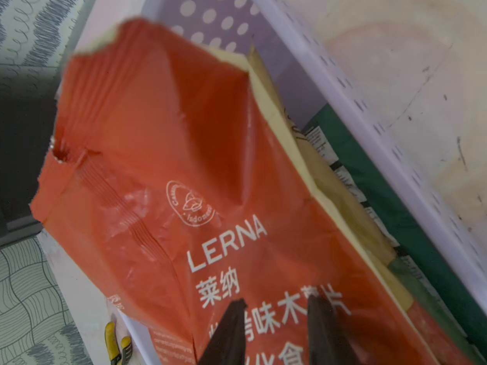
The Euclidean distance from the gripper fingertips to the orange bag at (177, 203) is 5.8 centimeters.
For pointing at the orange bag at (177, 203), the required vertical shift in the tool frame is up.
